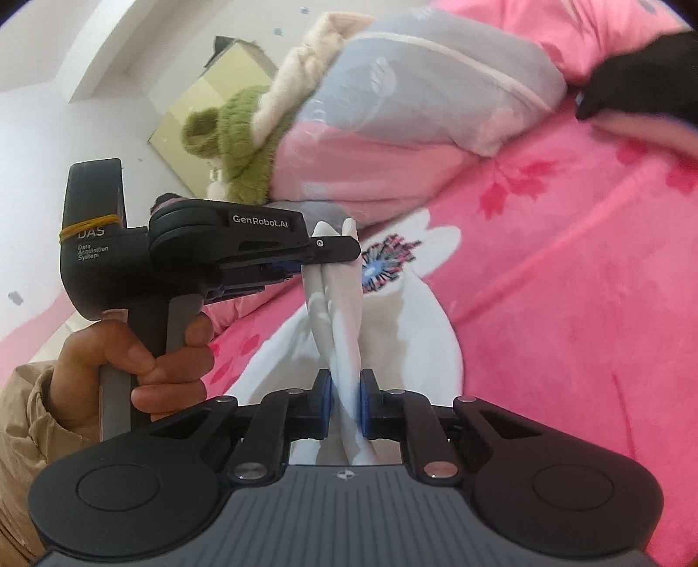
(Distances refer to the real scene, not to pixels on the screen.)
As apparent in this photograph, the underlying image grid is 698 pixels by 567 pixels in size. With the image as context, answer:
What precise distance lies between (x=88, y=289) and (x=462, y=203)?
0.378 m

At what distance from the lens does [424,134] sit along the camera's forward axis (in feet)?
1.221

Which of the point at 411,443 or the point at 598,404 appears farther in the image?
the point at 598,404

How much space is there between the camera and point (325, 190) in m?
0.439

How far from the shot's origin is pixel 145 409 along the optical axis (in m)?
0.133

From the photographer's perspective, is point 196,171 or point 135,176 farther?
point 196,171

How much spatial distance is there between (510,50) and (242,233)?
16.81 inches

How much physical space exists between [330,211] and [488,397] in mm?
359

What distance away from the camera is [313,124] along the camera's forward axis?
39.3 cm

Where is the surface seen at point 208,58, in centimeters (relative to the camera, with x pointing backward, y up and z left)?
(-193.4, 195.4, 112.0)

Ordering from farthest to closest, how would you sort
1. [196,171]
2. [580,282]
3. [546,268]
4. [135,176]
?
[196,171], [135,176], [546,268], [580,282]

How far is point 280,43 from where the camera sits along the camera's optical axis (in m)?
1.891

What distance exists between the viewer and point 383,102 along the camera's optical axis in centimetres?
35.4

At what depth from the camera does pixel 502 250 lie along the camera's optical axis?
24.6 cm

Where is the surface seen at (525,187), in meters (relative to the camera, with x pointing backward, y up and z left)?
(-0.295, 0.119, -0.191)

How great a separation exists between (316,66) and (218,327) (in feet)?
1.698

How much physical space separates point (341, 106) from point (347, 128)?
0.036m

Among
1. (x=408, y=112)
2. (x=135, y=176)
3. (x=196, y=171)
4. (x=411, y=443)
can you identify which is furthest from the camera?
(x=196, y=171)

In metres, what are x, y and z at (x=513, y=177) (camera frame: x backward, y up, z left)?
(-0.330, 0.143, -0.197)

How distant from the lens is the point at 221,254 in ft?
0.484

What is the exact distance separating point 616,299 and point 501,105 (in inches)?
13.11

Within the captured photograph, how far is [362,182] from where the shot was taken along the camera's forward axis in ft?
1.381

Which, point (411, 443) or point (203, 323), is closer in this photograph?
point (411, 443)
